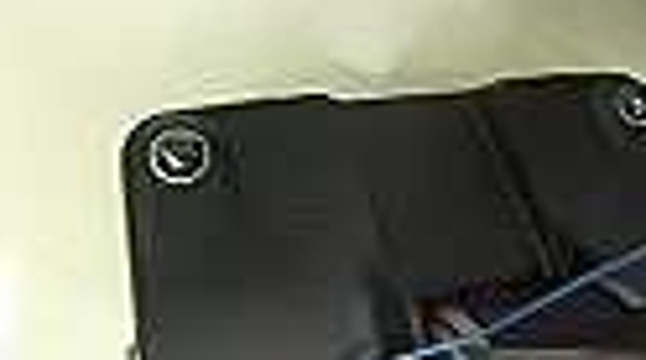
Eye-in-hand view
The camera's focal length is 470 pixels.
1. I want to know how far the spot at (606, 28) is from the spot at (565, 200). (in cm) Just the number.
61.1
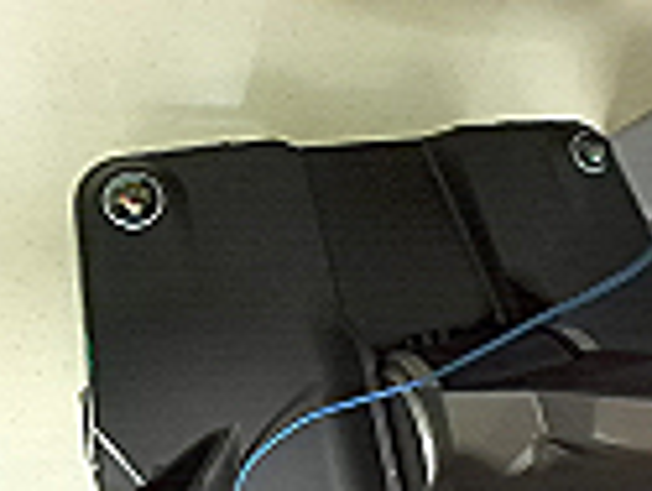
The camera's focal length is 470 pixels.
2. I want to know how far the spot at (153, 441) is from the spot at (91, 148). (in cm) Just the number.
50.8
